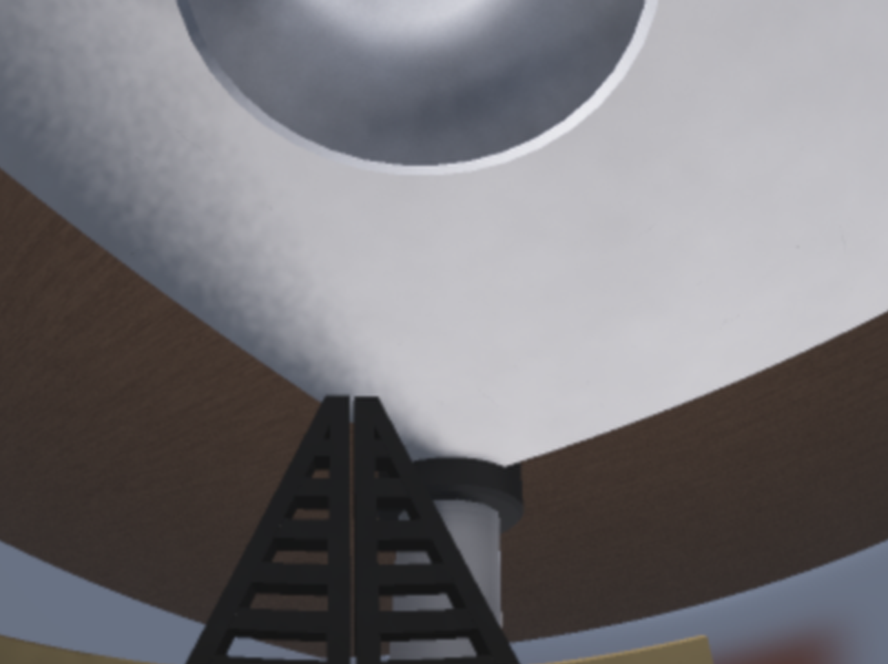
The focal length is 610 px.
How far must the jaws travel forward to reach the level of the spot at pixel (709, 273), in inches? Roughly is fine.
3 inches.
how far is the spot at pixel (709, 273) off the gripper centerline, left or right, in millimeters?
Right by 139 millimeters.
